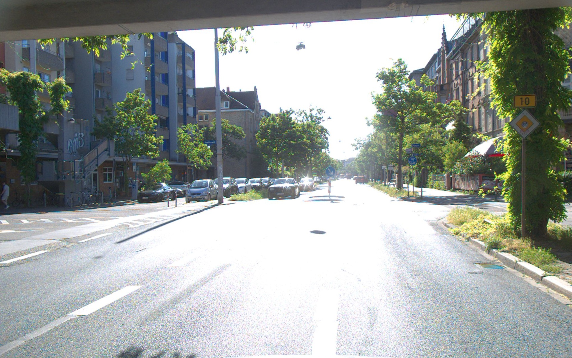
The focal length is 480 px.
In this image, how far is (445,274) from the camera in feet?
25.1

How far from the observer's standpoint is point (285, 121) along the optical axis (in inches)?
1980

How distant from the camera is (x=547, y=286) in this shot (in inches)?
267

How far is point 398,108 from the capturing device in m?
34.7

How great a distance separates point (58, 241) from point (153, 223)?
387cm

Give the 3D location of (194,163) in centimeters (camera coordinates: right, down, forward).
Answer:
(-1287, -161, 6443)

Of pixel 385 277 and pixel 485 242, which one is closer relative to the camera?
pixel 385 277

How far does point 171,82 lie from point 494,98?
6421 centimetres

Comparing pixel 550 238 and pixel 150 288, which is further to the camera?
pixel 550 238

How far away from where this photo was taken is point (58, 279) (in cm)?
775

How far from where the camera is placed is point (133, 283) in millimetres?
7197

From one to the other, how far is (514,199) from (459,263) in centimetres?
292

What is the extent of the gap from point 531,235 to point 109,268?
8.39 meters

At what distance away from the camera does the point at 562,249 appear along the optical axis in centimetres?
899

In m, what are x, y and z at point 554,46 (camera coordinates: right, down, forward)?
(5.59, -2.62, 10.20)

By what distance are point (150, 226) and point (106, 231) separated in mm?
1414

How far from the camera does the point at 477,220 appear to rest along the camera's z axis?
482 inches

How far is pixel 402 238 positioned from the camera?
11706mm

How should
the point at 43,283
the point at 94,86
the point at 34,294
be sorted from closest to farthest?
1. the point at 34,294
2. the point at 43,283
3. the point at 94,86

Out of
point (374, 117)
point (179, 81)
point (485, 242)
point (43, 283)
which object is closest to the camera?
point (43, 283)

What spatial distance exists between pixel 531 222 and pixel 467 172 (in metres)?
24.1

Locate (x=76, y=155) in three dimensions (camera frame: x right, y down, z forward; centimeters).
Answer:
(-1623, -150, 3642)

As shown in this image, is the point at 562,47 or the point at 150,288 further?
the point at 562,47
